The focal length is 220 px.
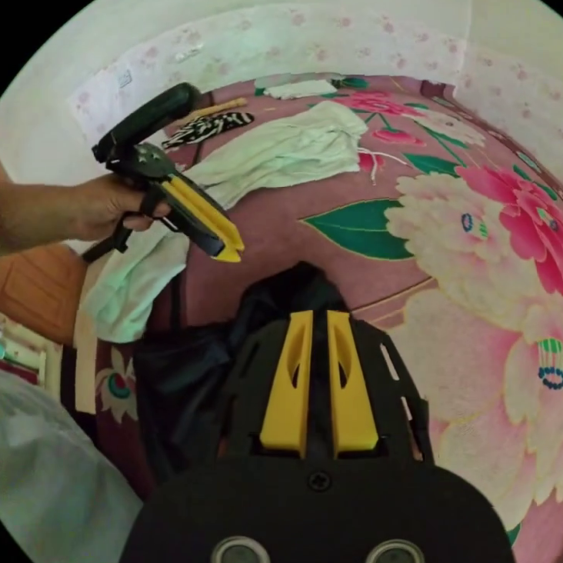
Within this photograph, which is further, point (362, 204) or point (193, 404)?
point (362, 204)

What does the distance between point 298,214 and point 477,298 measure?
0.373 meters

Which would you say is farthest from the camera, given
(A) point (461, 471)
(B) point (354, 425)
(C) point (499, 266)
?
(C) point (499, 266)

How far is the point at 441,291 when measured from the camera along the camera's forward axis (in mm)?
292

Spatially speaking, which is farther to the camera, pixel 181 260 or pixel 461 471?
pixel 181 260

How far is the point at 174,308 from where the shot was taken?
0.344 meters

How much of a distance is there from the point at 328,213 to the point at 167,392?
41.5cm

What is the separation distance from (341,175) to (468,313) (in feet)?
1.375

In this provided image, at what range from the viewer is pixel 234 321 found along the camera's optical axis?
281 mm

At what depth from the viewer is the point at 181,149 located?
782 millimetres

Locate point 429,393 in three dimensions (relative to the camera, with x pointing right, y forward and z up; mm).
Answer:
(193, 211, -143)

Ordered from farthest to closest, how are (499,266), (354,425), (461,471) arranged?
(499,266) > (461,471) > (354,425)

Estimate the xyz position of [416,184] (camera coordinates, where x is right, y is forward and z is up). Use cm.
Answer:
(33.2, 45.9, 26.5)

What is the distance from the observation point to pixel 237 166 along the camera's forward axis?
46.3 centimetres

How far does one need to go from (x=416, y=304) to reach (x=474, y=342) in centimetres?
11.9

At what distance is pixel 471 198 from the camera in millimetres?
419

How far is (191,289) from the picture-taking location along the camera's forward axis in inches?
14.11

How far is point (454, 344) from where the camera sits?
0.241 metres

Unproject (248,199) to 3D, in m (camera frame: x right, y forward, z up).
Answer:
(-0.076, 0.474, 0.184)

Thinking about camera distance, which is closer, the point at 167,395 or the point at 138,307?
the point at 167,395

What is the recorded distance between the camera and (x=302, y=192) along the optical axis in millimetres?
464

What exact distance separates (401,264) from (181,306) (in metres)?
0.376

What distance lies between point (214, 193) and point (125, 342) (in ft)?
1.120
